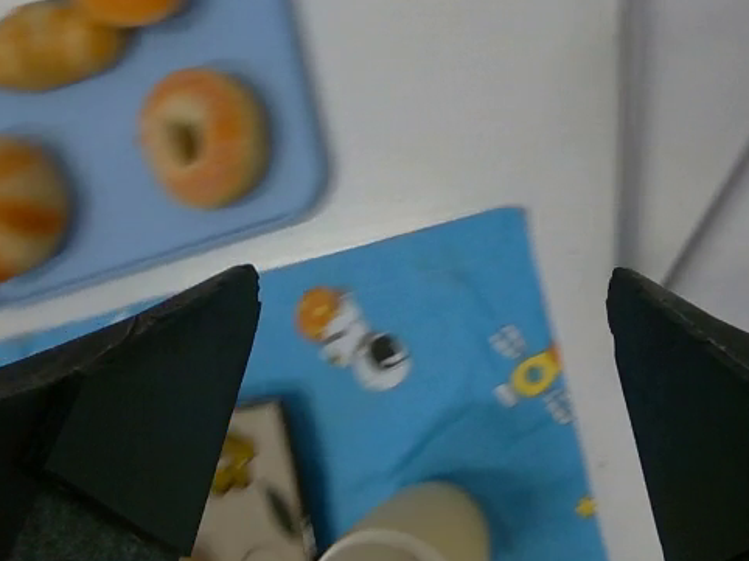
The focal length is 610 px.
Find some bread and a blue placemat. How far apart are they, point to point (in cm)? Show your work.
Bread: pixel (47, 45), depth: about 41.7 cm
Blue placemat: pixel (406, 355), depth: about 37.8 cm
Difference across the image: about 32.3 cm
Depth difference = 41.7 - 37.8 = 3.9 cm
Distance = sqrt(difference across the image^2 + depth difference^2) = sqrt(32.3^2 + 3.9^2) = 32.5 cm
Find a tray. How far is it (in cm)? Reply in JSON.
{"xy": [233, 28], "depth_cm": 41.6}
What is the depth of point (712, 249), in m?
0.343
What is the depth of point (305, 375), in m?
0.392
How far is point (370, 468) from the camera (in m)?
0.378
